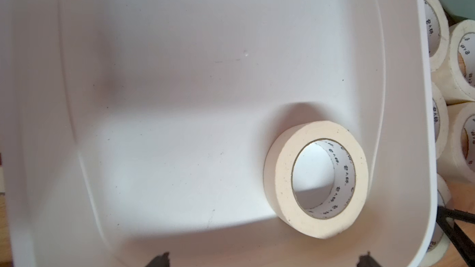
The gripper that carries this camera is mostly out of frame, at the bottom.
alignment move for the glossy storage box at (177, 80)?
85 mm to the left and 30 mm up in the tool frame.
How much lateral travel brings the tool tip in line with the art tape?
Estimate: 71 mm to the right.
